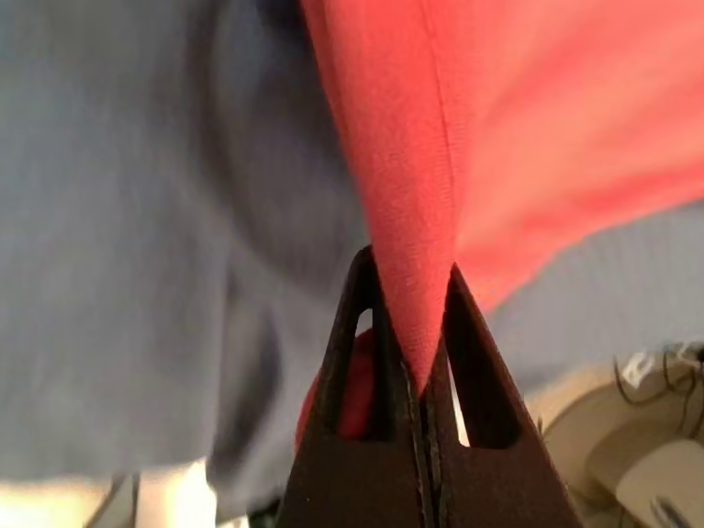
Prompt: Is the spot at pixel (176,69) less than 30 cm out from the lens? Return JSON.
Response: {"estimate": true}

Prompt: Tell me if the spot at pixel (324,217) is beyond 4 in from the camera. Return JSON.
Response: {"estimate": true}

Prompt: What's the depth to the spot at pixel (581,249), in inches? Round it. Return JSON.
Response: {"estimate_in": 10}

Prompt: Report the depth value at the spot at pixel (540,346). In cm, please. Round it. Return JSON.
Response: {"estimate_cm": 28}

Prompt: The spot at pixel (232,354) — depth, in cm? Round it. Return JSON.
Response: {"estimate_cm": 19}

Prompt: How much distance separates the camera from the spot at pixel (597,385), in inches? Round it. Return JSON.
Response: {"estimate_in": 49}

